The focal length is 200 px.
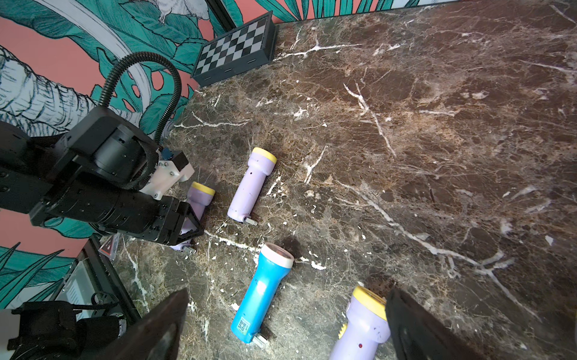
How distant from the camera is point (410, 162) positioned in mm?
275

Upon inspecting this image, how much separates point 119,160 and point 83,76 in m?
0.410

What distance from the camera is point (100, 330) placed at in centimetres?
35.0

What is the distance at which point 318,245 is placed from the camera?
0.945 feet

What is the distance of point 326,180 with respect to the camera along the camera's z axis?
318mm

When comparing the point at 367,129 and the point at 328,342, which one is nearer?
the point at 328,342

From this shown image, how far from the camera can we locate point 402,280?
232 mm

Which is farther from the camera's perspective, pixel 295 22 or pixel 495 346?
pixel 295 22

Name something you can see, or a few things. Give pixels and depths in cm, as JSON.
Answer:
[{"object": "blue flashlight", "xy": [259, 299], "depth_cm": 26.4}]

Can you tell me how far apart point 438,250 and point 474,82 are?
224 mm

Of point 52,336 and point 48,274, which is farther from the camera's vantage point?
point 48,274

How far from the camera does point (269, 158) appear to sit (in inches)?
13.42

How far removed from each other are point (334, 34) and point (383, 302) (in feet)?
1.547

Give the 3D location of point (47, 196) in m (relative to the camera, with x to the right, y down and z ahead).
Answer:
(-0.243, 0.011, 0.206)

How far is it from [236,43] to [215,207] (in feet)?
1.332

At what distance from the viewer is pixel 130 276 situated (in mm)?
437

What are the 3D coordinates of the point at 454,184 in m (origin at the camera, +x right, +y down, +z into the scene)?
(0.204, -0.001, 0.244)

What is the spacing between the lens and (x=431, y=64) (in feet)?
1.029
